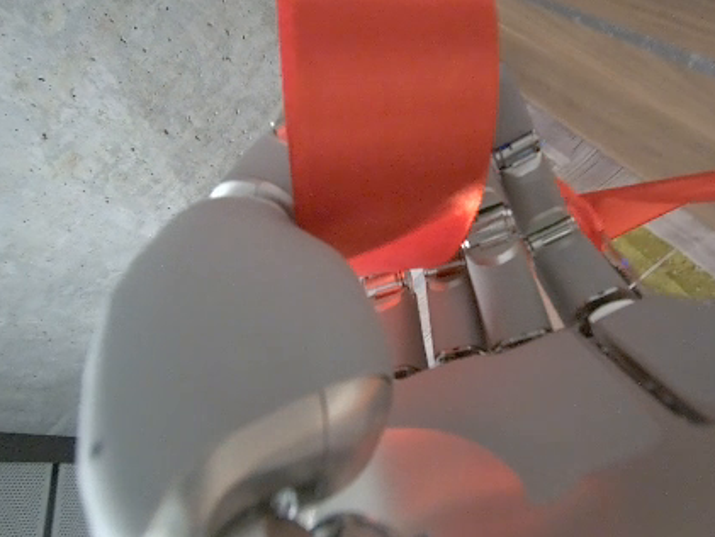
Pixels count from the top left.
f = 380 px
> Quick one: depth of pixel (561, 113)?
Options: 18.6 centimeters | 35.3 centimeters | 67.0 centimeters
67.0 centimeters
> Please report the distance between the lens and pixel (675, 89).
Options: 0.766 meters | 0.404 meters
0.404 meters
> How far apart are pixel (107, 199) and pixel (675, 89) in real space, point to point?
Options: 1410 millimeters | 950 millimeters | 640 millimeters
950 millimeters
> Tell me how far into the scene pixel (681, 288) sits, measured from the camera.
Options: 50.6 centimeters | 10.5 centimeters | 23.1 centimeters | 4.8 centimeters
50.6 centimeters
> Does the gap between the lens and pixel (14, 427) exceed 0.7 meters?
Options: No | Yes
Yes
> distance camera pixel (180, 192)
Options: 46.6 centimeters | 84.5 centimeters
84.5 centimeters
